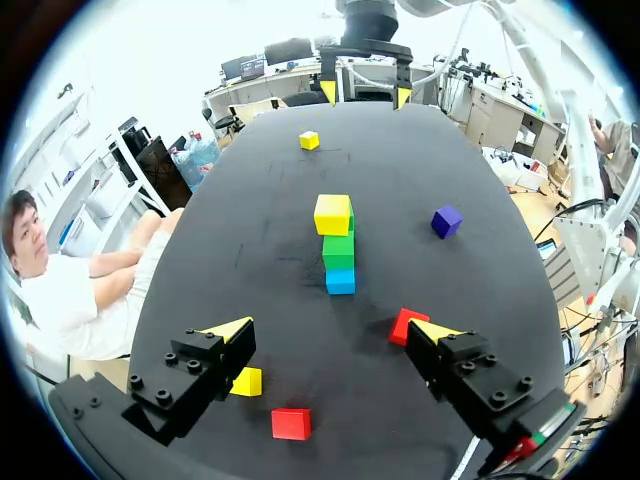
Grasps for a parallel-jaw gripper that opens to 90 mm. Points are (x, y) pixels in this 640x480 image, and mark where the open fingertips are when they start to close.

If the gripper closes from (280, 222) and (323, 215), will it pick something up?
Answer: No

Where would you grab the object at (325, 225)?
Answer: [[302, 240], [370, 234]]

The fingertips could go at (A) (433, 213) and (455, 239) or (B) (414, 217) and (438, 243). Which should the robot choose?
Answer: A

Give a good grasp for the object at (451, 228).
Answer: [[432, 211], [461, 239]]

